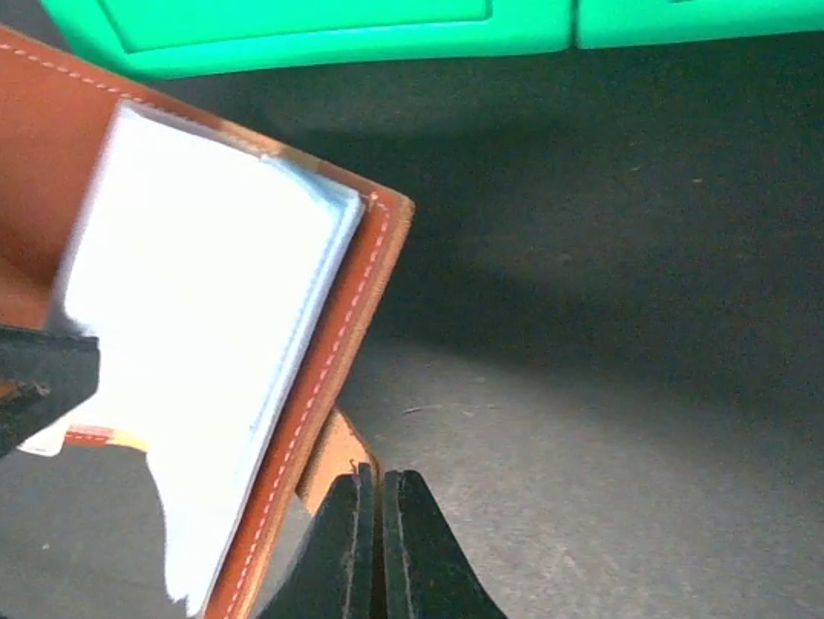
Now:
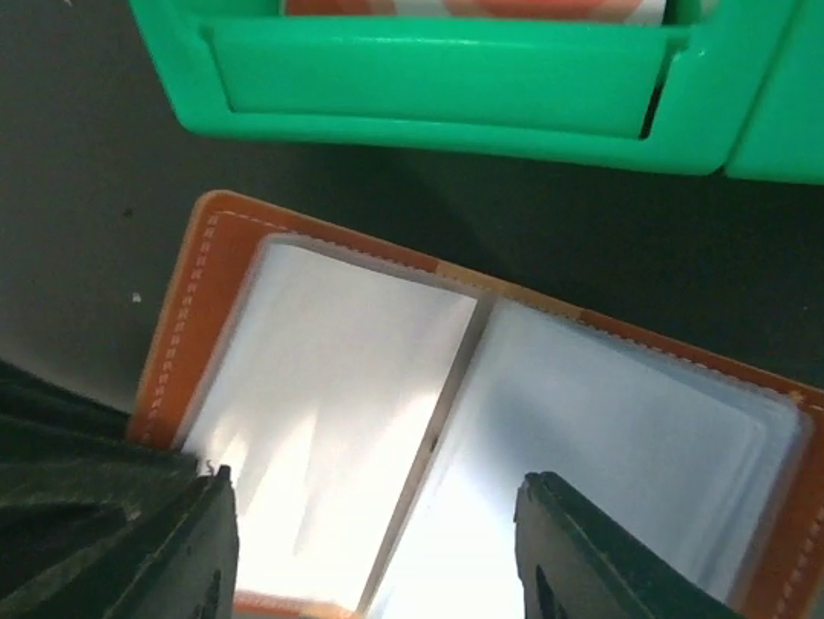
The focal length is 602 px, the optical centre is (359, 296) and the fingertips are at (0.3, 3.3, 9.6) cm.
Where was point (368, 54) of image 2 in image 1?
out of view
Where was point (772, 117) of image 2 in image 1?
out of view
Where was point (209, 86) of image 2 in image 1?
[101, 30]
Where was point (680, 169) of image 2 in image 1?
[534, 46]
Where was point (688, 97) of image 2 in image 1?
out of view
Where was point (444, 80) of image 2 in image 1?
out of view
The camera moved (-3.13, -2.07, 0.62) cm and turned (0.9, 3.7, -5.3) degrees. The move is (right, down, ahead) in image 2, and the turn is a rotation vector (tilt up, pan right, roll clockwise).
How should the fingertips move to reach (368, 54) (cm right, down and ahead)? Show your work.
In image 1: out of view, so can't triangulate
Estimated depth ~ 11.9 cm
Right of the camera = (x - centre x) * depth / focal length = (368 - 359) * 11.9 / 602 = 0.2 cm
Down from the camera = (y - centre y) * depth / focal length = (54 - 296) * 11.9 / 602 = -4.8 cm
From the fingertips = (right, down, depth) - fingertips = (0.2, -4.8, 11.9) - (0.3, 3.3, 9.6) = (-0.1, -8.1, 2.3) cm
If I closed now, would that point be between the fingertips? no
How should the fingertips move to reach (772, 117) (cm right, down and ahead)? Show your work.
In image 1: out of view, so can't triangulate
Estimated depth ~ 10.2 cm
Right of the camera = (x - centre x) * depth / focal length = (772 - 359) * 10.2 / 602 = 7.0 cm
Down from the camera = (y - centre y) * depth / focal length = (117 - 296) * 10.2 / 602 = -3.0 cm
From the fingertips = (right, down, depth) - fingertips = (7.0, -3.0, 10.2) - (0.3, 3.3, 9.6) = (6.7, -6.3, 0.6) cm
If I closed now, would that point be between the fingertips? no
